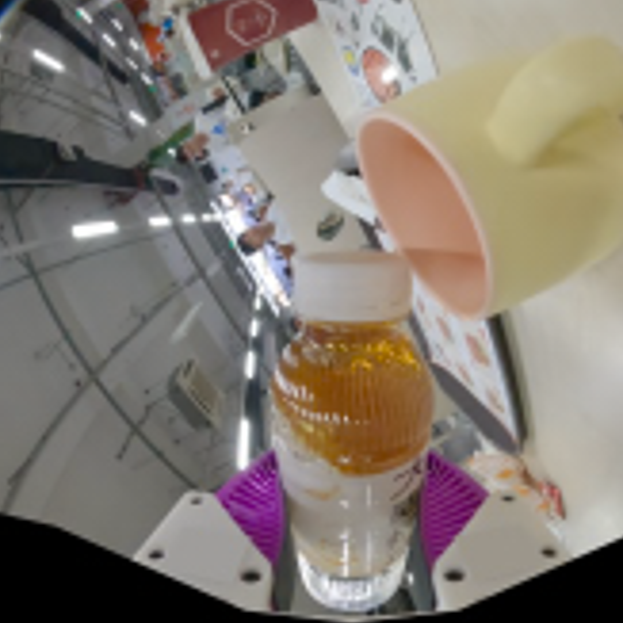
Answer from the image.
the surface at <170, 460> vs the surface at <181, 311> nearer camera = surface at <170, 460>
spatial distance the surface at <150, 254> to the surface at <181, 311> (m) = 1.4
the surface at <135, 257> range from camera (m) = 5.7
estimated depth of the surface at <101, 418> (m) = 3.3
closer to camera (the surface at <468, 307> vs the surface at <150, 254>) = surface at <468, 307>
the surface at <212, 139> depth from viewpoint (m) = 2.6
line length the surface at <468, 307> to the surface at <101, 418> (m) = 4.4
